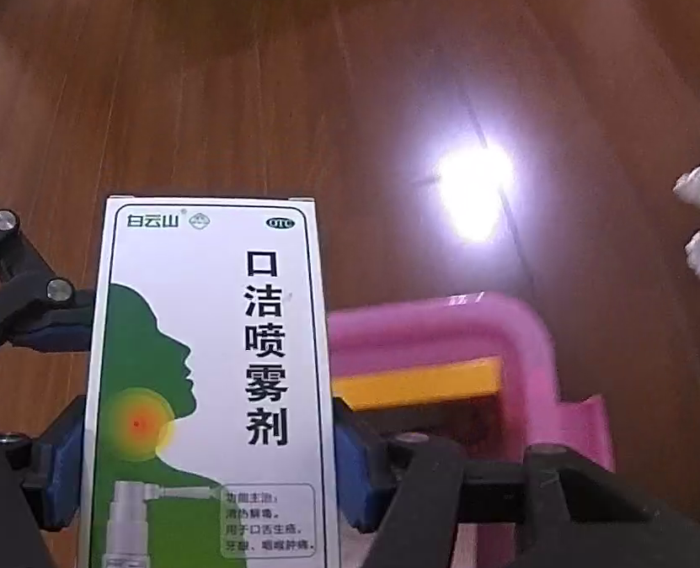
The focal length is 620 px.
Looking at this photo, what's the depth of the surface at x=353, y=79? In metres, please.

0.884 metres

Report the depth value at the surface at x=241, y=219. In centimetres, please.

13.7 centimetres

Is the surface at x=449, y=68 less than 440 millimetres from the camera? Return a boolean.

False

